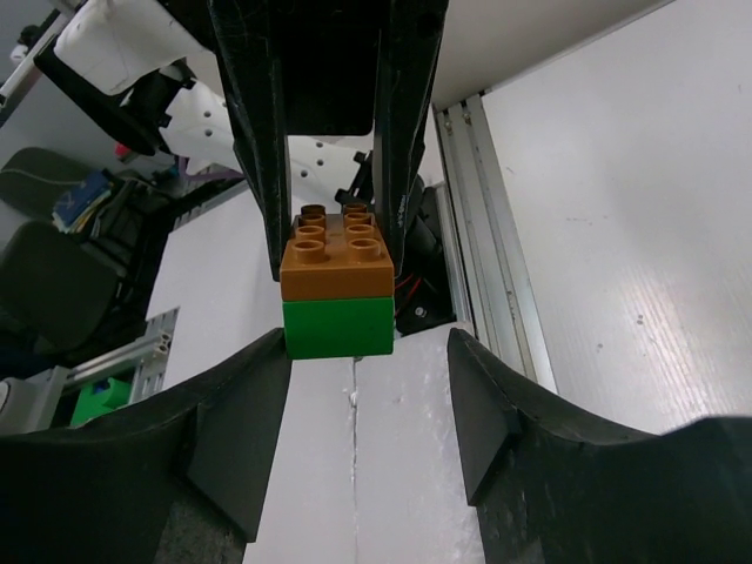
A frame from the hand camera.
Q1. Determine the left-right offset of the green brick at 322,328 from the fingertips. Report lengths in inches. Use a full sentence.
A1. Laterally, the green brick at 322,328 lies away from the gripper tips by 0.5 inches to the left.

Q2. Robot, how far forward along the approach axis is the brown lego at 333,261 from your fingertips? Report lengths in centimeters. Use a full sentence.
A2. Along the tool axis, the brown lego at 333,261 sits beyond the tool tip by 0.8 centimeters.

